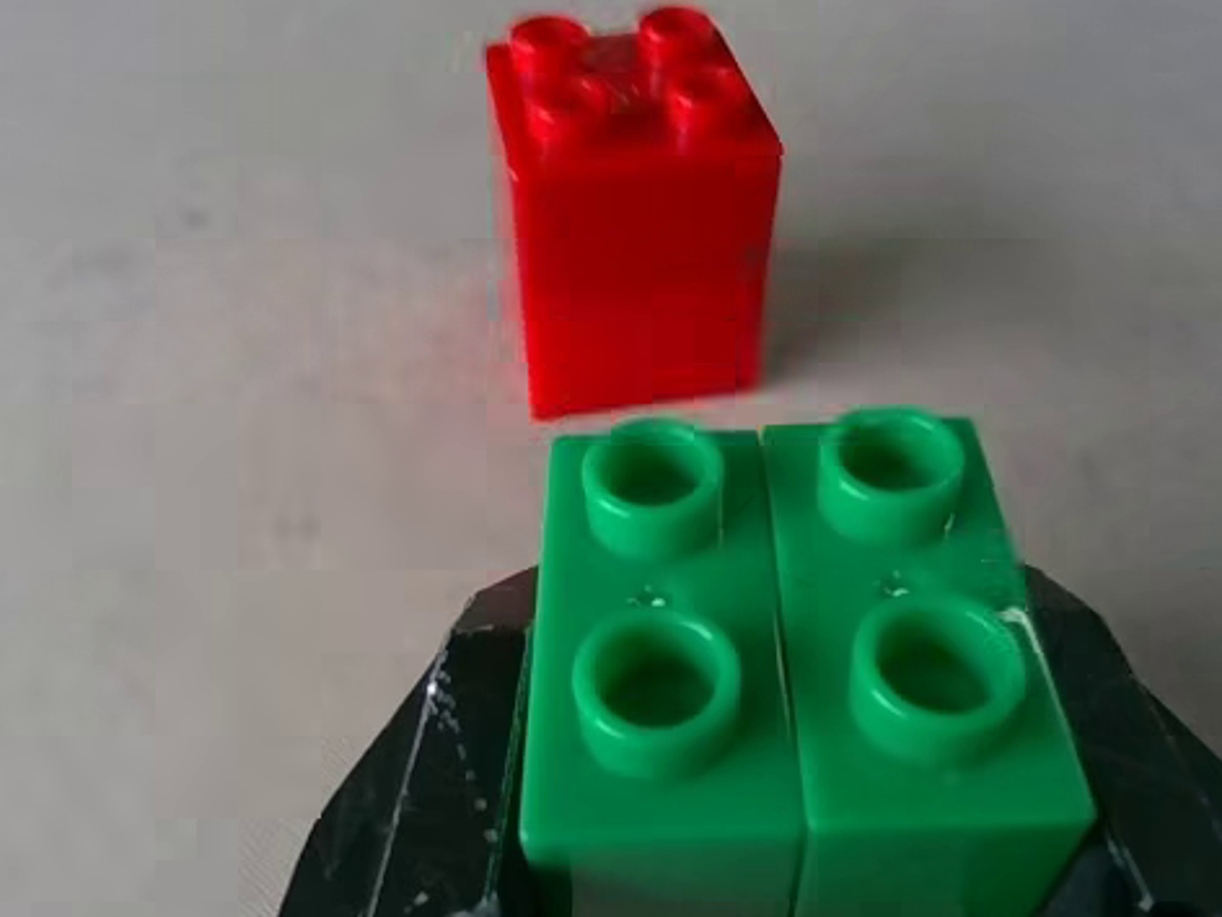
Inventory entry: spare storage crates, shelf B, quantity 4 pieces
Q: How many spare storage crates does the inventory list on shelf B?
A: The inventory lists 4 pieces.
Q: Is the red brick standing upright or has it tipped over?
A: It is standing upright with its studs facing up.
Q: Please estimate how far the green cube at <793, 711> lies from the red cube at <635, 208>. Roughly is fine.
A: 0.08 metres.
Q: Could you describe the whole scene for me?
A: The camera looks down at a plain greyish surface with some faint marks on it. Two green pieces with hollow round studs sit side by side in the foreground, flanked by scuffed black gripper parts. A glossy red brick is just beyond them, casting a soft shadow to the right.
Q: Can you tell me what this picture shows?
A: It shows a red toy building brick on a plain grey surface, with green studded bricks between dark gripper parts in the foreground.
